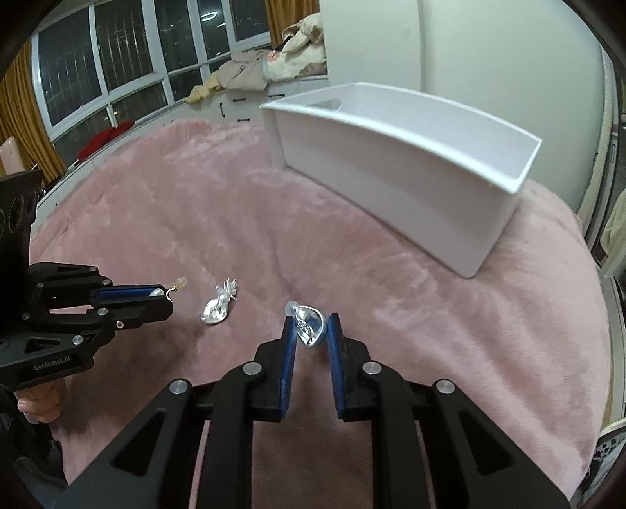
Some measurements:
Depth estimate for pixel (x=242, y=124), please. Use centimetres. Leave out the unit.

55.2

Point to a white open box, then give the depth in centimetres. Answer absent if you can't see it.

(x=391, y=168), 16.9 cm

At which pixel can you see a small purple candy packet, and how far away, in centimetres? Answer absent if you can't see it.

absent

Is pixel (x=146, y=201) in front of pixel (x=285, y=454), as seen from the camera? Return a boolean.

false

